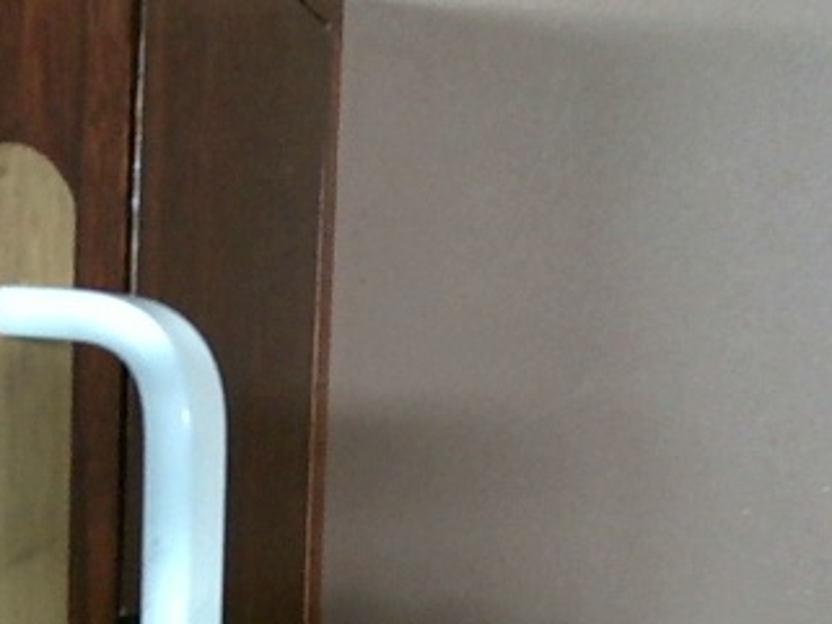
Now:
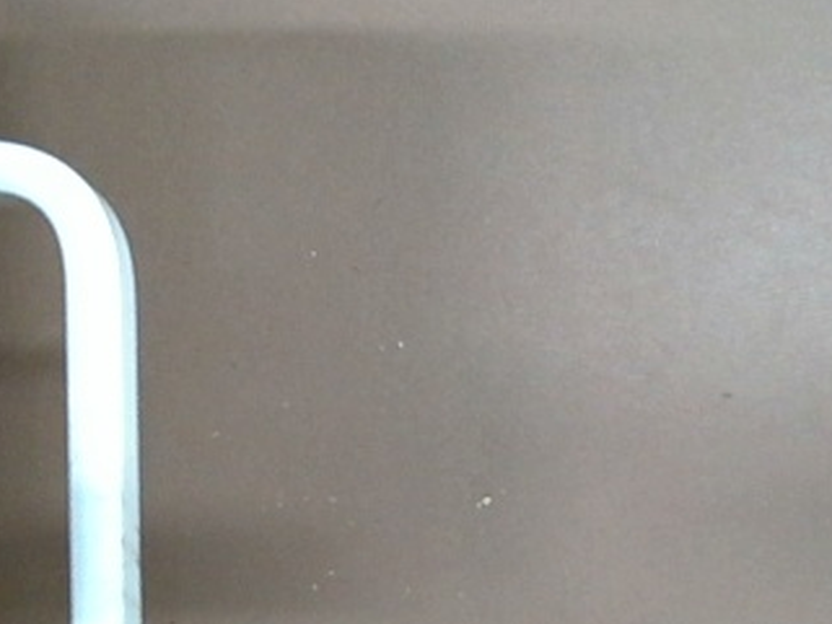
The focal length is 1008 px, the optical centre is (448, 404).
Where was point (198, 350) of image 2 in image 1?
[736, 422]
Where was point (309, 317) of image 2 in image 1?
out of view
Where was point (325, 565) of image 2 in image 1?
out of view
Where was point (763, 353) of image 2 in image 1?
out of view
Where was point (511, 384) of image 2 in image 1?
out of view
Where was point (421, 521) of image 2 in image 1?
out of view
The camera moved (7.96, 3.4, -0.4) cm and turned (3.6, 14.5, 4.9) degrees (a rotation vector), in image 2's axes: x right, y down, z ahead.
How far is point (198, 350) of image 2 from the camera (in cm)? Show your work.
In image 1: (736, 422)
Lens distortion: small
With the camera's turn undone = (736, 422) rotated by (-3.6, -14.5, -4.9) degrees = (477, 471)
Disparity in x = 477 − 198 = 279 px
Pixels from centre = 477 − 448 = 29 px
Depth = (focal length × move right − pixels from centre × move ahead) / disparity = (1008 × 7.96 − 29 × (-0.4)) / 279 = (8023.68 − (-11.6)) / 279 = 8035.28 / 279 = 28.8 cm
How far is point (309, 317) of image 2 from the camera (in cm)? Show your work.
In image 1: out of view, so can't triangulate
Depth ≈ 28.7 cm
